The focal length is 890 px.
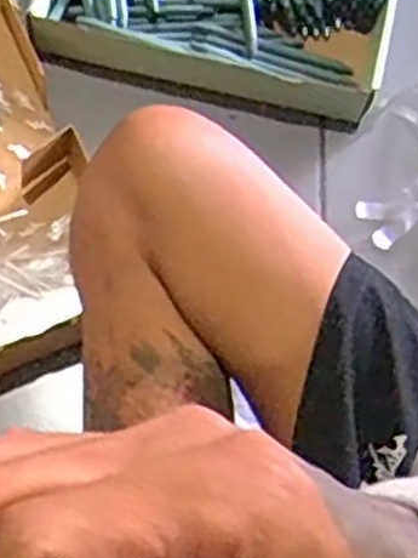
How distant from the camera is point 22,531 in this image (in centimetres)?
17.2

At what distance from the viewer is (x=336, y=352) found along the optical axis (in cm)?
53.2

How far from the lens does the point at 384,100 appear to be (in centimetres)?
77.4

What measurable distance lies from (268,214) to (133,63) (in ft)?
0.873

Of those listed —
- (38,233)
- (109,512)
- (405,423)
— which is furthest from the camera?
(38,233)

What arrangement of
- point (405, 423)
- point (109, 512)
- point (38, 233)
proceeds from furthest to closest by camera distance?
point (38, 233)
point (405, 423)
point (109, 512)

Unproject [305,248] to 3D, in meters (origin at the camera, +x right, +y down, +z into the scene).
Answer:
(0.058, -0.019, 0.549)

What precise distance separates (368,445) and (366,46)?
1.287 feet

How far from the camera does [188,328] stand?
0.550 m

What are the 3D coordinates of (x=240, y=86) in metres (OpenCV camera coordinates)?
(0.027, -0.161, 0.742)

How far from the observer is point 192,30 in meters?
0.763

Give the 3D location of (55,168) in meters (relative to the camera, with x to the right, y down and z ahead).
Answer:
(-0.124, -0.089, 0.711)

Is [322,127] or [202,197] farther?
[322,127]

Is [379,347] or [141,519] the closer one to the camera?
[141,519]

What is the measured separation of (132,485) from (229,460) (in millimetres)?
20

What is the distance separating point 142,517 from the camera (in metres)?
0.175

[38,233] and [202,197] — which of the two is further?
[38,233]

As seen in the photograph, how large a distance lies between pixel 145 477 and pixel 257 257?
35.7cm

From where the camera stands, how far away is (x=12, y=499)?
183 mm

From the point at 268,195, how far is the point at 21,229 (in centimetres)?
24.1

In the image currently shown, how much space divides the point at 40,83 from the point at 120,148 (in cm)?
23.4

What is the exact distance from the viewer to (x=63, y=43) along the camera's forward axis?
0.745 m

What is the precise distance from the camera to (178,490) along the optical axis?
17.9cm
